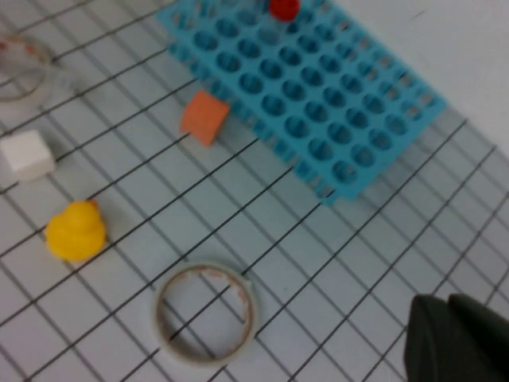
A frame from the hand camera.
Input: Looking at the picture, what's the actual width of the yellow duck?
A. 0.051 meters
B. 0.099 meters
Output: A
